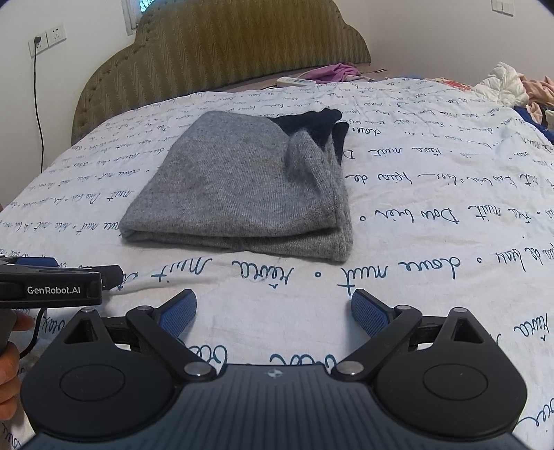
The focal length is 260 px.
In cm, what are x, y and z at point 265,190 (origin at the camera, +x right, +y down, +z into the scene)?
(-0.8, -3.6, 22.4)

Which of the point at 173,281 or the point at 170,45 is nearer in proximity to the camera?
the point at 173,281

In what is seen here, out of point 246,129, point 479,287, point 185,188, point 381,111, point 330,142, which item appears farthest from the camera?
point 381,111

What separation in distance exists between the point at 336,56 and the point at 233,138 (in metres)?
1.717

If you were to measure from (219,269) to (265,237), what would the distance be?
3.9 cm

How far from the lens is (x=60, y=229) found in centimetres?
25.5

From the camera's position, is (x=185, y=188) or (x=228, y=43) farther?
(x=228, y=43)

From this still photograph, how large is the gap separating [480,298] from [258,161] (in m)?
0.226

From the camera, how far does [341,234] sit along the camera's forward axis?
0.588ft

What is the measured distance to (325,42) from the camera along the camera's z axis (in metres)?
1.362

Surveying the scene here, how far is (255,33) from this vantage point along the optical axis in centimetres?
105.2

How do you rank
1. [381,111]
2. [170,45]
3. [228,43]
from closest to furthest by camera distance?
[381,111] → [170,45] → [228,43]

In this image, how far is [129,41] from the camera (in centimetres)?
74.4

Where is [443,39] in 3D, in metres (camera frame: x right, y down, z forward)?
(1.182, -1.352, 1.138)

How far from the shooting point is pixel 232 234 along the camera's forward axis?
0.604ft

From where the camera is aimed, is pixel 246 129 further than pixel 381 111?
No

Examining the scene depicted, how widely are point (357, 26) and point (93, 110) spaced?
75.67 inches

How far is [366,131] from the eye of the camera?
0.352m

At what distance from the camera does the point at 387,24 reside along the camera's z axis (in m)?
1.387

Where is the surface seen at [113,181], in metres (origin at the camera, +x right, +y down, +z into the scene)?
(-0.247, -0.077, 0.335)

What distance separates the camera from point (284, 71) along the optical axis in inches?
50.88

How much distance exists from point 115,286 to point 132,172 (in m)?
0.247

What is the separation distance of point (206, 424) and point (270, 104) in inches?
23.15
